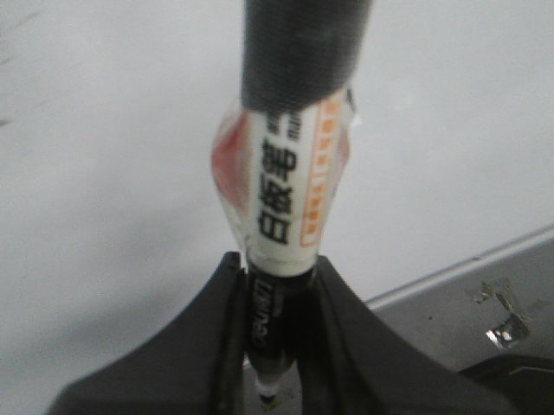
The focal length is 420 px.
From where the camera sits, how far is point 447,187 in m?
0.268

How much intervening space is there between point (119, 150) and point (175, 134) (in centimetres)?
2.6

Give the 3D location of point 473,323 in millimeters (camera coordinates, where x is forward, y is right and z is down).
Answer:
(953, 437, 302)

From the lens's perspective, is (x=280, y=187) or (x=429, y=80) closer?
(x=280, y=187)

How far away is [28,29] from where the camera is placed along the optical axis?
0.509 feet

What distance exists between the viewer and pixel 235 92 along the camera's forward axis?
19.2 centimetres

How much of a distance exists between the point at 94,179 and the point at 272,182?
5.98 inches

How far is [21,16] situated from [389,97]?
162mm

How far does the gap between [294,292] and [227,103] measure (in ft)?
0.402

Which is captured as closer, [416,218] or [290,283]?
[290,283]

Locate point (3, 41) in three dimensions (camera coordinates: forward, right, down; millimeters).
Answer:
(155, -99, -54)

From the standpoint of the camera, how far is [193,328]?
0.243ft

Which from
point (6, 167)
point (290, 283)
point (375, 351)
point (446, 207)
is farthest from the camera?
point (446, 207)

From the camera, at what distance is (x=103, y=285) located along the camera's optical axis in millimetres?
245

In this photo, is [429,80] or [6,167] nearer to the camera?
[6,167]

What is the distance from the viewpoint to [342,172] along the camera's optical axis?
23.8 centimetres

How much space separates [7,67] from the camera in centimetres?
16.1

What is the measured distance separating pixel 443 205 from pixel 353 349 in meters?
0.232

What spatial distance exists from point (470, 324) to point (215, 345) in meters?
1.027

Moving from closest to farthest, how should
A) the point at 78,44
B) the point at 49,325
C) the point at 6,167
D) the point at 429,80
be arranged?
the point at 78,44 → the point at 6,167 → the point at 429,80 → the point at 49,325

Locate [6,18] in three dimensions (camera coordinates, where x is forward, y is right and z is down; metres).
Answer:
(0.151, -0.096, -0.060)

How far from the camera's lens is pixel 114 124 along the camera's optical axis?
0.611ft

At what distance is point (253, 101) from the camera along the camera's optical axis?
0.069 metres
